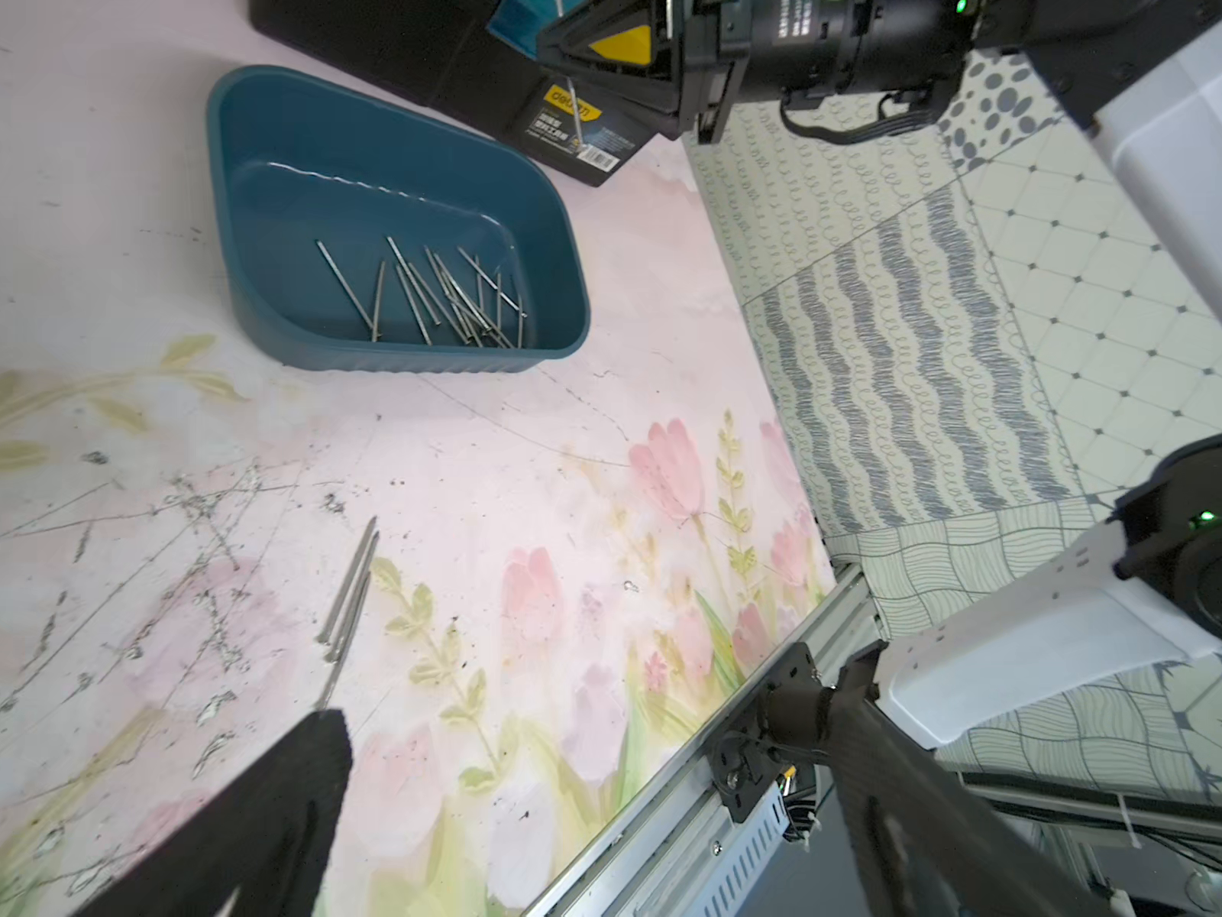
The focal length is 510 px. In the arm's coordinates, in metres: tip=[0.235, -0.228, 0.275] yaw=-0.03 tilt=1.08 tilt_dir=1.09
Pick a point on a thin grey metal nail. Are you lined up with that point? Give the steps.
Thin grey metal nail: pixel (357, 562)
Spot straight below the gripper: (292, 721)
Offset right in the image ≈ 0.018 m
Offset up in the image ≈ 0.083 m
Image right, in the arm's axes = (cos(yaw), sin(yaw)) = (cos(-0.03), sin(-0.03)) = (1.000, -0.030)
Image up, in the arm's axes = (-sin(yaw), cos(yaw)) = (0.030, 1.000)
Move = offset right × image right + offset up × image up = 0.018 × (1.000, -0.030) + 0.083 × (0.030, 1.000) = (0.020, 0.082) m
New position = tip + move = (0.235, -0.228) + (0.020, 0.082) = (0.255, -0.146) m
Length of the move = √(0.020² + 0.082²) = 0.084 m
Lined up (within 0.02 m)? 0.084 ≥ 0.02, so no
